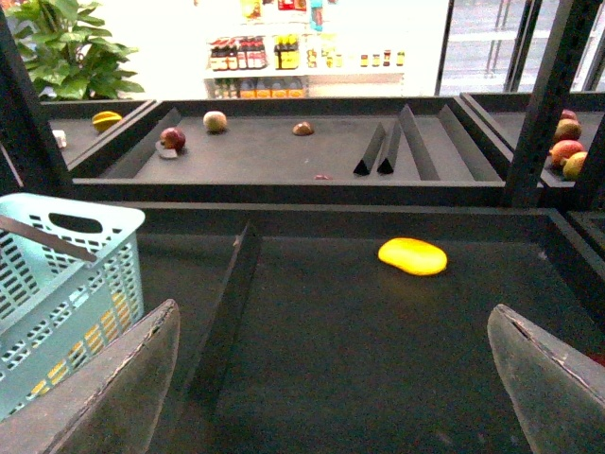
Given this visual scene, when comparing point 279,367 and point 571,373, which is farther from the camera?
point 279,367

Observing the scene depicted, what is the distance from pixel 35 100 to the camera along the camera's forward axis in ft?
2.59

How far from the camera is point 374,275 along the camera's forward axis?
0.71 m

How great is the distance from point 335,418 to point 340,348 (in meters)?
0.11

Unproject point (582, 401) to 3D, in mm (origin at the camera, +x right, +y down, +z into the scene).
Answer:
(53, 32, 70)

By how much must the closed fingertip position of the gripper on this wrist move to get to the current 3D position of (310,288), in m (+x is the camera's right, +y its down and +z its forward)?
(0.006, 0.083, 0.592)

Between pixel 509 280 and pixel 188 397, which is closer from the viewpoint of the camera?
pixel 188 397

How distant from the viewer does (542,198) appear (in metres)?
0.82

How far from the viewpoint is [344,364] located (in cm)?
56.1

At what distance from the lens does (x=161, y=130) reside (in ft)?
4.55

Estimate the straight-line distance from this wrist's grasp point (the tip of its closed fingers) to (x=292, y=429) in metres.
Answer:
0.45

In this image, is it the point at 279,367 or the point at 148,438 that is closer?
the point at 148,438

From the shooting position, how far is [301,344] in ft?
1.95

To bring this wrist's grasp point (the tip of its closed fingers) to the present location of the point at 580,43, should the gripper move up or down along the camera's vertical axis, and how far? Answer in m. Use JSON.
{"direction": "up", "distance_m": 0.331}

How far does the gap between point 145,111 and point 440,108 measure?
3.806 feet

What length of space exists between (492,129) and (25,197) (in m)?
1.17

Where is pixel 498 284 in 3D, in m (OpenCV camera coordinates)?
(0.355, 0.095, 0.679)

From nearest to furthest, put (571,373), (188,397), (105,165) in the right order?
1. (571,373)
2. (188,397)
3. (105,165)

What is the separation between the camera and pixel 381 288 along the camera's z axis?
68.0 cm

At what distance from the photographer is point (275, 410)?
0.51 meters

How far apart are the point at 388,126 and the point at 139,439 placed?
145.1cm

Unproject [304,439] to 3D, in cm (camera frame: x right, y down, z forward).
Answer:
(0.3, 26.4, 47.6)

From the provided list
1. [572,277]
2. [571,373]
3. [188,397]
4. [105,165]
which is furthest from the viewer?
[105,165]

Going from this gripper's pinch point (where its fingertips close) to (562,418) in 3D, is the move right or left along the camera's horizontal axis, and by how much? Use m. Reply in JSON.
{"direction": "right", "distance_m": 0.045}

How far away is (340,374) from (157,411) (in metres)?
0.50

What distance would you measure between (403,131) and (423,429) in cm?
109.3

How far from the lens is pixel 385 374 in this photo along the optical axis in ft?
1.79
